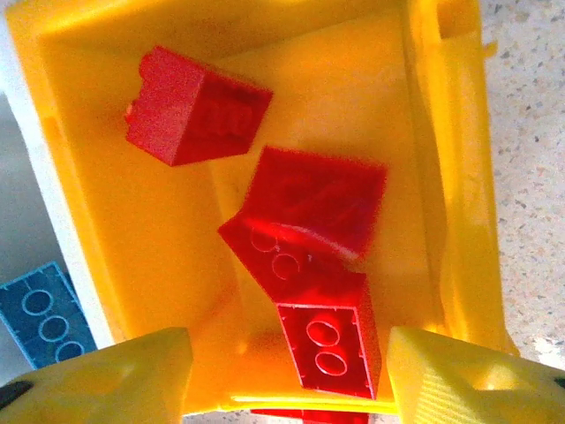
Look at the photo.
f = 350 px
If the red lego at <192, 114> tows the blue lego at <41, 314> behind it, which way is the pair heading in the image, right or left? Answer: right
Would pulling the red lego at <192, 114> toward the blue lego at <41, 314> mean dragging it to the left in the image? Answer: yes
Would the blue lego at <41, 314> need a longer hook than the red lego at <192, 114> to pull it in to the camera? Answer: yes
